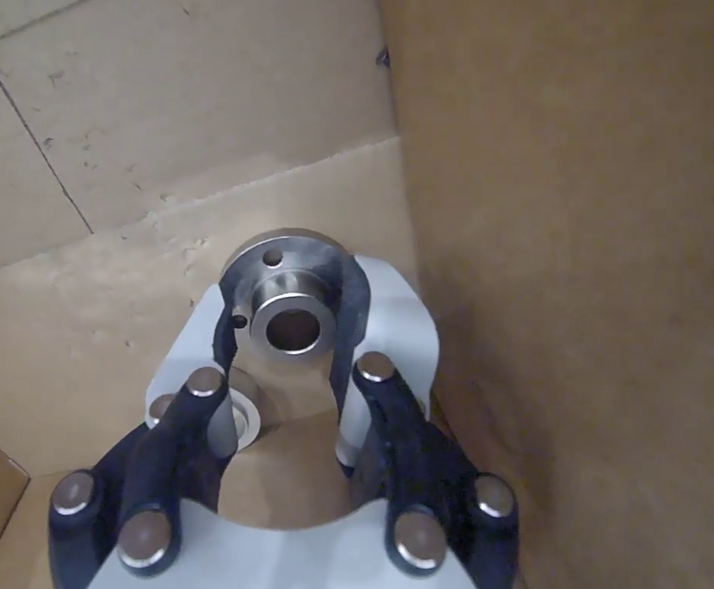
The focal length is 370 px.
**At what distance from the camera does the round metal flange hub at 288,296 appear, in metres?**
It's roughly 0.120 m from the lens.

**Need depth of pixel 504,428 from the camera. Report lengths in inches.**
Around 4.1 in.

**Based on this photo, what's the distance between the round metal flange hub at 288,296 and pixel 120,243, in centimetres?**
Approximately 6.3 cm.

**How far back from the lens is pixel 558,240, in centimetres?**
Estimated at 6.0 cm.

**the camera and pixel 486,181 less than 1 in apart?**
No

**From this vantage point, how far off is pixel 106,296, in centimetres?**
That's 12.8 cm.

